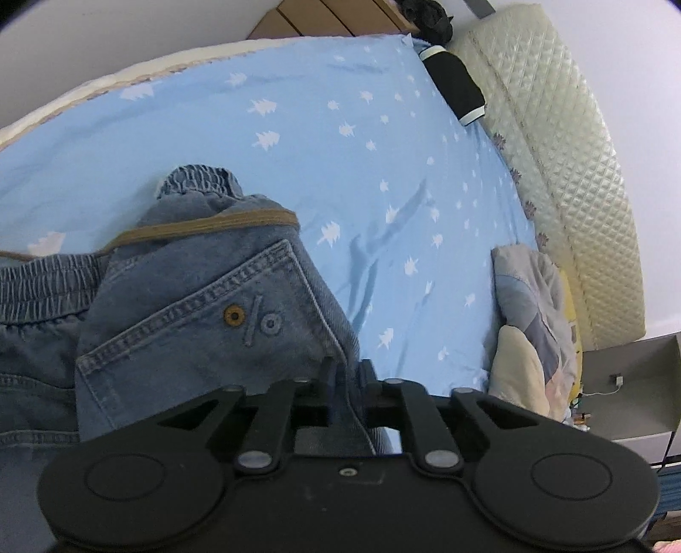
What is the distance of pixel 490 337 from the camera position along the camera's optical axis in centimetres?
65.1

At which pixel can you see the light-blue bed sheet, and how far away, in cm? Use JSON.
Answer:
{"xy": [340, 149], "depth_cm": 42.9}

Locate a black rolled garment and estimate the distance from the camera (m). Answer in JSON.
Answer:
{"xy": [453, 85], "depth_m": 0.820}

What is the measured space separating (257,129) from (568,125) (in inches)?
47.41

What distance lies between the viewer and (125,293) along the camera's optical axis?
0.13 m

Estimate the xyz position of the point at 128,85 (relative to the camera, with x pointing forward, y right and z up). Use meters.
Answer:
(0.217, -0.230, 0.215)

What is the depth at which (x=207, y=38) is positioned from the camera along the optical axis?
2.471ft

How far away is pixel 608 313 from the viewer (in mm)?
1231

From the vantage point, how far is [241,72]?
1.055 feet

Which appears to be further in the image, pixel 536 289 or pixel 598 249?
pixel 598 249

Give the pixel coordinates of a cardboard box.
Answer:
[323,16]

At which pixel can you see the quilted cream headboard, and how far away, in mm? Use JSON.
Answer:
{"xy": [566, 149], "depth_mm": 955}

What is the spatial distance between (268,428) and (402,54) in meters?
0.96

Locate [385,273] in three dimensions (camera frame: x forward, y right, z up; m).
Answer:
(0.438, 0.050, 0.026)

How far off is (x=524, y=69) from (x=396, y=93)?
2.377 ft

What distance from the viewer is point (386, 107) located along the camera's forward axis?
0.55m

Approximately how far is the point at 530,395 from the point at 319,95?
0.64m

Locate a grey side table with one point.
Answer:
(629, 383)

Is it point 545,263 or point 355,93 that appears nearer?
point 355,93

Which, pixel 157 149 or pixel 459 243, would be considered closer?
pixel 157 149

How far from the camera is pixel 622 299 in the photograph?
115.3cm

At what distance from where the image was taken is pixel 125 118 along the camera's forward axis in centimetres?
21.6
